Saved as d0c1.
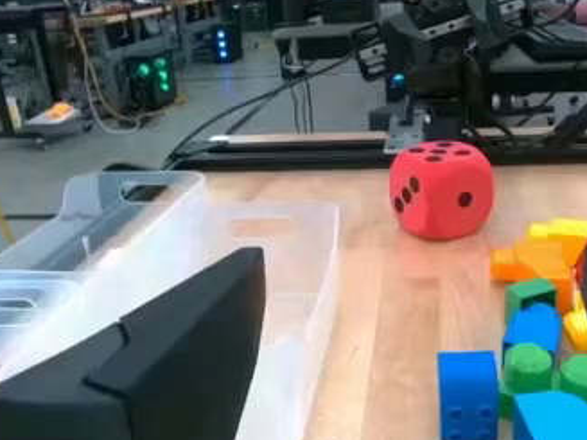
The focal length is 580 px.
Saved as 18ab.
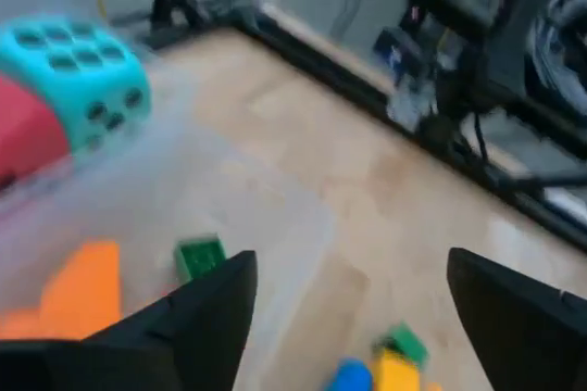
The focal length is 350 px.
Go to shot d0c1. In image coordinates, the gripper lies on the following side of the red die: left.
